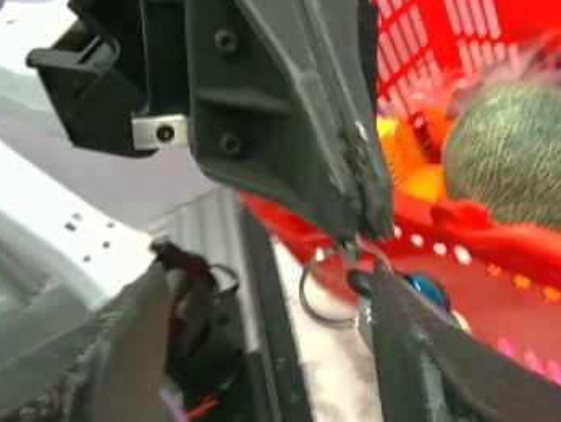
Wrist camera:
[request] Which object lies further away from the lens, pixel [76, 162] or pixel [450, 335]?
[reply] pixel [76, 162]
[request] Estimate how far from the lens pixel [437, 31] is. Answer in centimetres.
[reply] about 62.3 cm
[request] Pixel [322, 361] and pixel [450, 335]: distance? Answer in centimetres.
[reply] about 47.0 cm
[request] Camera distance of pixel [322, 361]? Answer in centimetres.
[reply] about 55.9 cm
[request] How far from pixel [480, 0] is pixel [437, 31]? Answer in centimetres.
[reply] about 6.1 cm
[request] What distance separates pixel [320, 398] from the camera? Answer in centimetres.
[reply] about 53.2 cm
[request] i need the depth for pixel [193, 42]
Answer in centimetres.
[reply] about 18.3 cm
